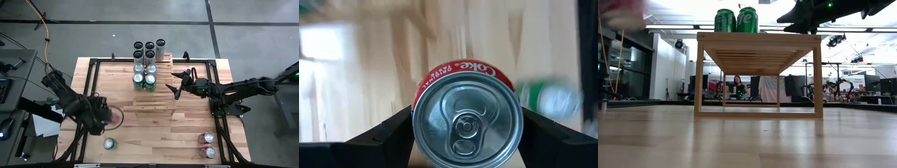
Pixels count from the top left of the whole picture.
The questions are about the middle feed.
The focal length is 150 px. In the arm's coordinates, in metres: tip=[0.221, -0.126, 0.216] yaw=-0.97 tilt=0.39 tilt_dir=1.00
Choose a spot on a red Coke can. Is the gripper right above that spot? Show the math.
Red Coke can: at (467, 118)
Where the gripper would land: (463, 111)
Offset right in the image: about 0.004 m
Offset up in the image: about 0.003 m
Image right, in the arm's axes = (cos(yaw), sin(yaw)) = (cos(-0.97), sin(-0.97)) = (0.565, -0.825)
Image up, in the arm's axes = (-sin(yaw), cos(yaw)) = (0.825, 0.565)
Move = offset right * image right + offset up * image up = 0.004 * (0.565, -0.825) + 0.003 * (0.825, 0.565) = (0.005, -0.002) m
New position = tip + move = (0.221, -0.126) + (0.005, -0.002) = (0.226, -0.128) m
Length of the move = sqrt(0.005^2 + (-0.002)^2) = 0.005 m
Lined up (within 0.02 m)? 0.005 < 0.02, so yes
